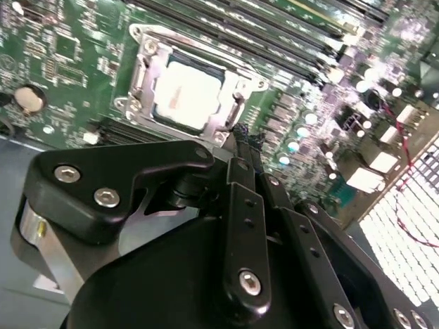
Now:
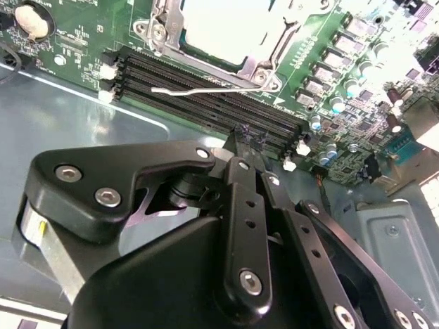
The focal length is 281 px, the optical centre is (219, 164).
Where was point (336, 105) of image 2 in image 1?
[282, 158]
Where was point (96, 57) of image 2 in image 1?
[80, 127]
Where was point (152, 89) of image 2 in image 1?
hidden
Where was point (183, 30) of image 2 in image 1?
[156, 104]
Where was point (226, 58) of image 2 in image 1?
[189, 124]
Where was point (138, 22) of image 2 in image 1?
[118, 99]
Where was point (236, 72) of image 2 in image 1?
[198, 135]
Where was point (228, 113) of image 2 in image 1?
hidden
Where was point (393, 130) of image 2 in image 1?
[330, 177]
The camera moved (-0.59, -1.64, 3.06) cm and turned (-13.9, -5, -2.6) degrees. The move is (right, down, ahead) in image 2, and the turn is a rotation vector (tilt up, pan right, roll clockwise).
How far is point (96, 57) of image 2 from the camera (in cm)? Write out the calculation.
In image 1: (80, 127)
Lens distortion: small
Corrected for the turn = (80, 127) rotated by (13.9, 5, 2.6) degrees = (105, 51)
Parallax in x = 105 - 96 = 9 px, too small to triangulate
Depth by eye ~ 19.4 cm
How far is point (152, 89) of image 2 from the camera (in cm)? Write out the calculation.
In image 1: hidden, so can't triangulate
Depth by eye ~ 20.3 cm
